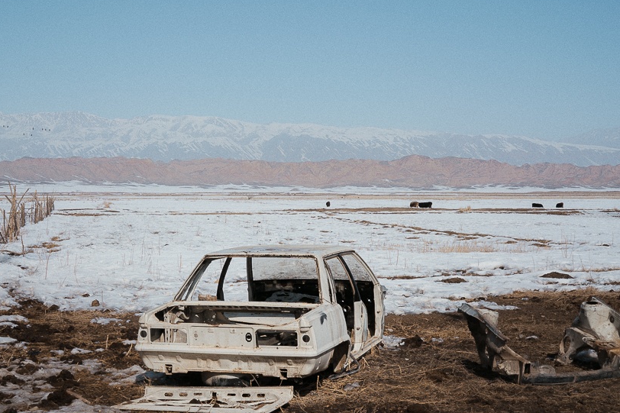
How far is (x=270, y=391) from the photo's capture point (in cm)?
628

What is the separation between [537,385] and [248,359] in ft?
9.78

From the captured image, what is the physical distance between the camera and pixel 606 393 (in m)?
6.72

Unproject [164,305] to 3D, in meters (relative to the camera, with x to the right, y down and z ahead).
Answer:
(-1.42, 0.97, 6.91)

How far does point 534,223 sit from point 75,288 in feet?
100

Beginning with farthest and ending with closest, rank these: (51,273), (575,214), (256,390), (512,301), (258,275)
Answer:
(575,214)
(51,273)
(512,301)
(258,275)
(256,390)

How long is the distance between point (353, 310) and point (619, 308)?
6.00 meters

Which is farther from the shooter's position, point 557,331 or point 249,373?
point 557,331

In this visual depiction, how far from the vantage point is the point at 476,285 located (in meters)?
14.4

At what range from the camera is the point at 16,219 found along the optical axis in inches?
969

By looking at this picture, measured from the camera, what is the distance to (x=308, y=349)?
20.0 feet

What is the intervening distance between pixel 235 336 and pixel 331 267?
4634 millimetres

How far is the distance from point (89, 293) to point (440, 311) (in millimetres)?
6467

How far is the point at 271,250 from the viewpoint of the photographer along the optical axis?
24.2ft

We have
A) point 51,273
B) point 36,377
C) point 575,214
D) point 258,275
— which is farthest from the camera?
point 575,214

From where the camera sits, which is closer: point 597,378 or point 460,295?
point 597,378

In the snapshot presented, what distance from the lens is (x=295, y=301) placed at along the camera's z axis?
7731 mm

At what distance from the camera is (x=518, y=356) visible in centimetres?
704

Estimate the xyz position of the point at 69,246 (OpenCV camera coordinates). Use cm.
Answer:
(-792, 131, 2338)

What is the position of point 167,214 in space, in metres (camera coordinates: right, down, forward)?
(-9.99, 0.55, 50.13)

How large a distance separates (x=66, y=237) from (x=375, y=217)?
2309 centimetres

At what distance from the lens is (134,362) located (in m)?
8.40

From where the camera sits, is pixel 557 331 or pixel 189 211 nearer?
pixel 557 331
